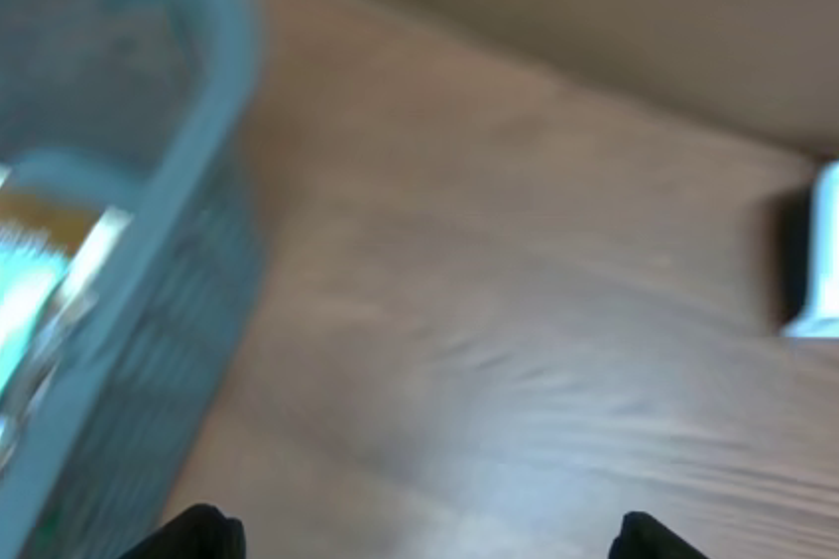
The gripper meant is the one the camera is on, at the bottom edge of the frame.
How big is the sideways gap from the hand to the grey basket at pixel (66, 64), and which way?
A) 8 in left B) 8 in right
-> A
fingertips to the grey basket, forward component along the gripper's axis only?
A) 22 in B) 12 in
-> B
